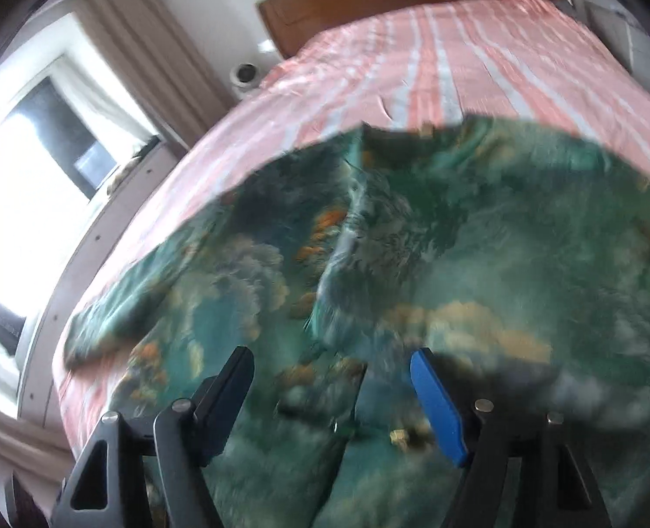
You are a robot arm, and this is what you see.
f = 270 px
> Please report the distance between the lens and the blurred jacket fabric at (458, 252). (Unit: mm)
It's about 163 millimetres away.
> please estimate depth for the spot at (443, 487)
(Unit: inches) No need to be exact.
About 3 inches from the camera.
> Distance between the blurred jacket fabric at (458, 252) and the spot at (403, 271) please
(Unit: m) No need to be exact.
They're about 0.04 metres apart.
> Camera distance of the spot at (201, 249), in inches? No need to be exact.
Approximately 11 inches.
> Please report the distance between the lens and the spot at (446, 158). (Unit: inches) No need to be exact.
Roughly 9 inches from the viewpoint.
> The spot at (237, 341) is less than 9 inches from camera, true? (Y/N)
Y
